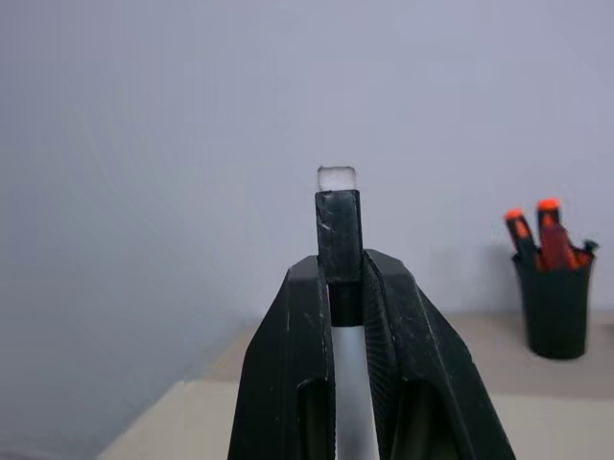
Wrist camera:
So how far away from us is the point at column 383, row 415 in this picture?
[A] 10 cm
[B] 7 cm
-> [B]
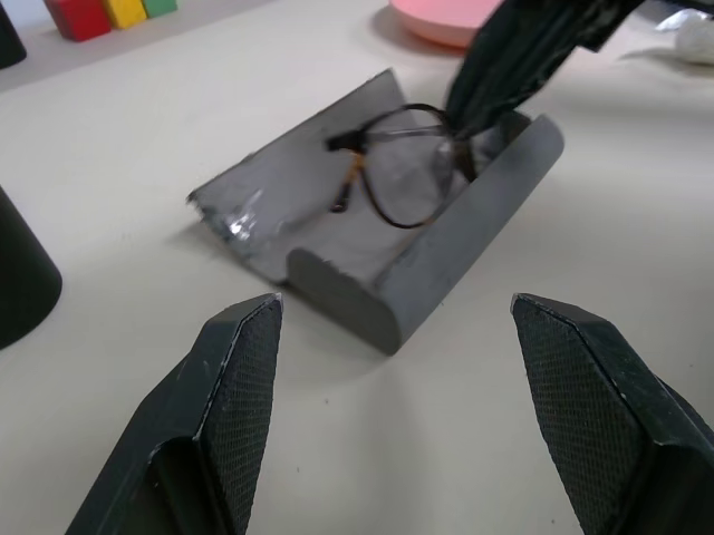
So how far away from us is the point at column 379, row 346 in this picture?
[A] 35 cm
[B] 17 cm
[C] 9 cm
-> [B]
